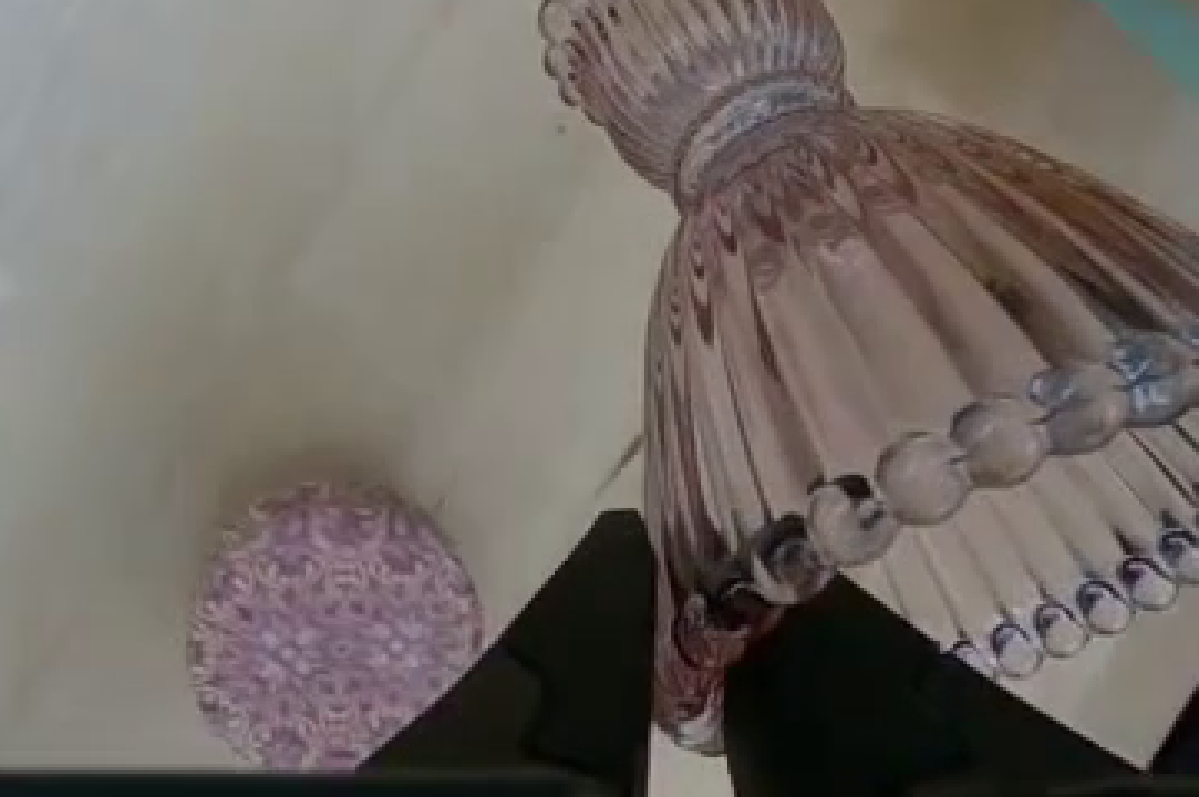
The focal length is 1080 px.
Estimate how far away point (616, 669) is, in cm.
7.1
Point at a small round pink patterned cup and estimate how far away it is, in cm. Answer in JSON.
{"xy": [337, 619], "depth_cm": 22.3}
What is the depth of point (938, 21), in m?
0.288
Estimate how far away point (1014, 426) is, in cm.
7.7
